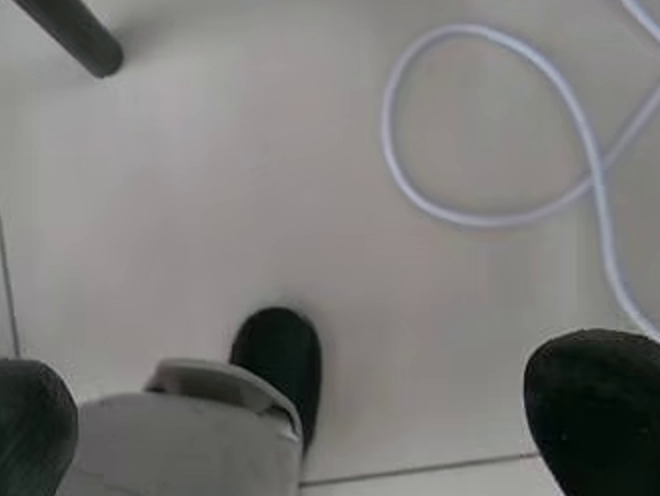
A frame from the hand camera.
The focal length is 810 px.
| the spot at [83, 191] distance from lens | 24 in |
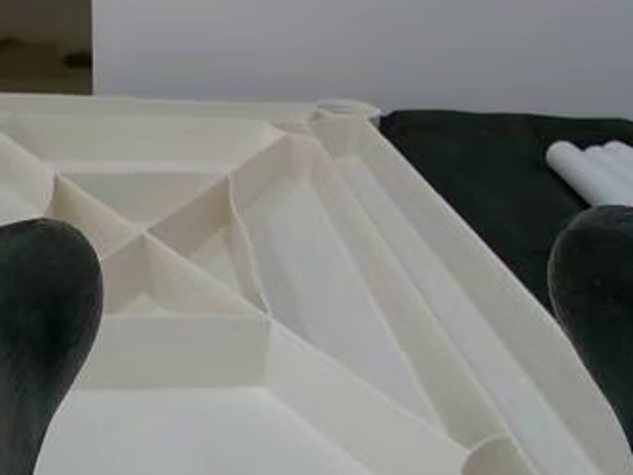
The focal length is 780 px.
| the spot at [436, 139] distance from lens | 25 in |
